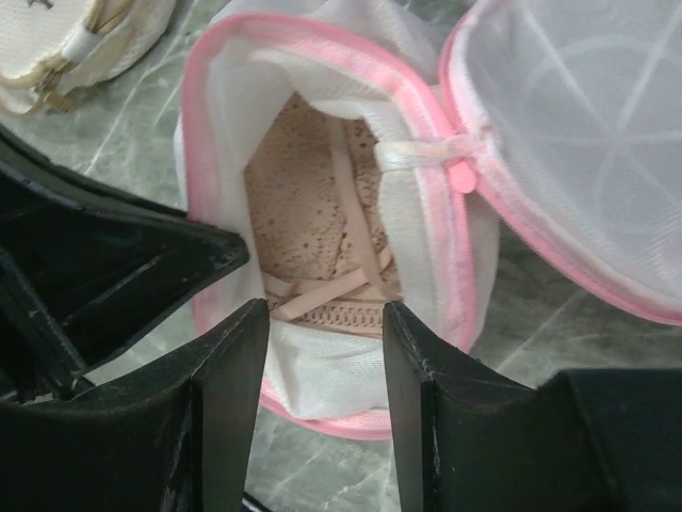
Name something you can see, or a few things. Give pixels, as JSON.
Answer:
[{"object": "round cream mesh pouch", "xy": [64, 43]}]

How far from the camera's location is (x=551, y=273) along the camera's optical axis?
21.9 centimetres

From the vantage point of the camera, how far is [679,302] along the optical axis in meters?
0.16

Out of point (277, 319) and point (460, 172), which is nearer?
point (460, 172)

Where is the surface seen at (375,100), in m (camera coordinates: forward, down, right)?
(0.171, -0.057, 0.013)

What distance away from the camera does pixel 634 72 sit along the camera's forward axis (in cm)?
20.4

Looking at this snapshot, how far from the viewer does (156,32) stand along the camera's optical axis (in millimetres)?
294

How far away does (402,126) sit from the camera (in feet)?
0.54

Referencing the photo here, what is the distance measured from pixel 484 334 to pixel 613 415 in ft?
0.68

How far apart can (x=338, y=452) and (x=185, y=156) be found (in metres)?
0.18

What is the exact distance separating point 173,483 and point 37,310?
10.3 centimetres

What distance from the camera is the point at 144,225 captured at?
0.17 meters

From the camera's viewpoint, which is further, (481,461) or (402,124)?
(402,124)

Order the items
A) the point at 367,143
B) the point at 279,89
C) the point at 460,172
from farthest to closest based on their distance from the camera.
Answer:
1. the point at 367,143
2. the point at 279,89
3. the point at 460,172

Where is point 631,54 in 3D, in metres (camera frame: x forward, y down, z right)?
(0.204, -0.090, 0.130)

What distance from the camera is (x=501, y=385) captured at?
7.7 centimetres

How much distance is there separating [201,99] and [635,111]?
0.19 metres

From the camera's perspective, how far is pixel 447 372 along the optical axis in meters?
0.09
